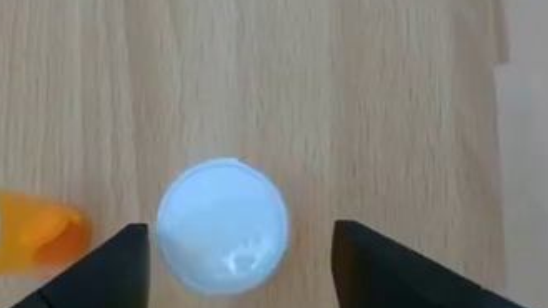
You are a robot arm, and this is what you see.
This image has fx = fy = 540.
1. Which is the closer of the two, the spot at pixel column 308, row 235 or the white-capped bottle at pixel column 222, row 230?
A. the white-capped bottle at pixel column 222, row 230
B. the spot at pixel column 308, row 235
A
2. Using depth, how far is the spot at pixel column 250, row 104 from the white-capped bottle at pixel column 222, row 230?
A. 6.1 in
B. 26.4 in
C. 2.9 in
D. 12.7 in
C
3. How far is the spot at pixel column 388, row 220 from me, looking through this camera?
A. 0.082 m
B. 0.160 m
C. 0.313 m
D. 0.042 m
B
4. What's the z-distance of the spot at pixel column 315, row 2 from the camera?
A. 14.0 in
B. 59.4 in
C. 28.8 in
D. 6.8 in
D
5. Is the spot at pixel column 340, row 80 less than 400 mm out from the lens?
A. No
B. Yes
B
